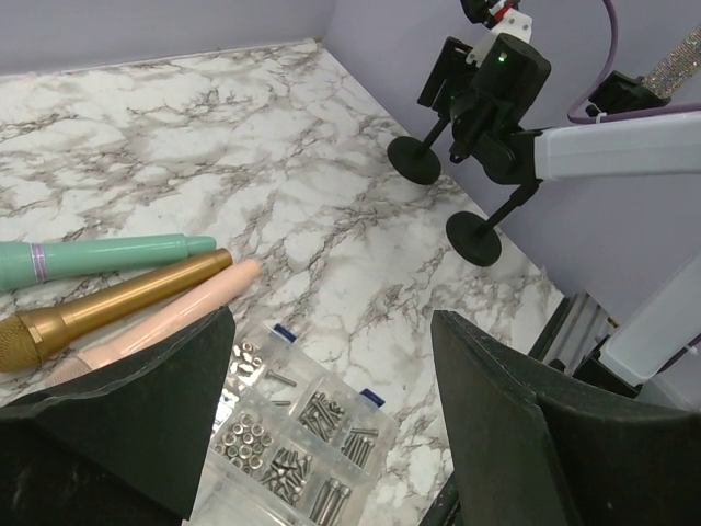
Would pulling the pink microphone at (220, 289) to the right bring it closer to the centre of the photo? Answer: Yes.
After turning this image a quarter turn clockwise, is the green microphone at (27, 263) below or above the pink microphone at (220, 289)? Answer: Above.
